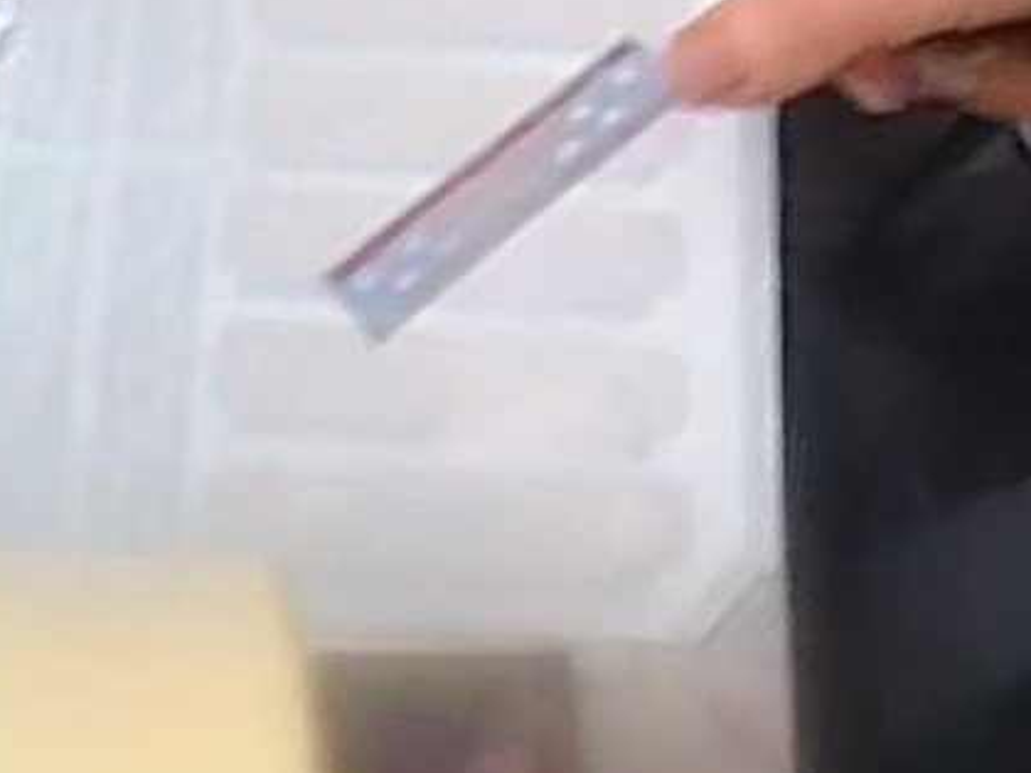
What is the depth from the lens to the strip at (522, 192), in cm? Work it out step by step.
Edge pixels: (341, 311), (665, 56)
Actual size parallel to the image plane ≈ 8.6 cm
Apparent size = √((665 − 341)² + (311 − 56)²) = 412 px
Focal length ≈ 1950 px
Depth = focal length × actual size / apparent size = 1950 × 8.6 / 412 = 40.7 cm
